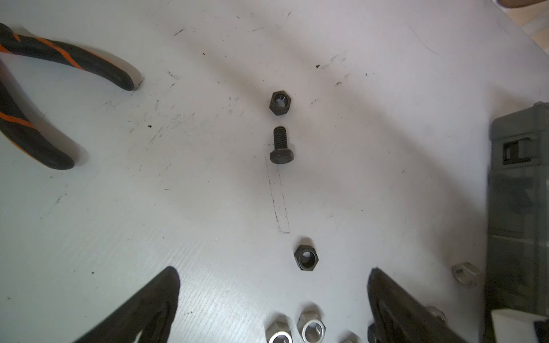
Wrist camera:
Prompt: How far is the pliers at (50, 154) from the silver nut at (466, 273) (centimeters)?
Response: 42.1

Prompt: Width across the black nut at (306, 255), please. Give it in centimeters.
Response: 2.3

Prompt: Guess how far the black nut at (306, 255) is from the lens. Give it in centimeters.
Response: 19.8

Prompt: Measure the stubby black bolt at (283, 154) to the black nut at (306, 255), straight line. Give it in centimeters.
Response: 10.0

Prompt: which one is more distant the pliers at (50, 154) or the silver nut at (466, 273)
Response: silver nut

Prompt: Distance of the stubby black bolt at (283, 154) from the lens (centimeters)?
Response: 18.4

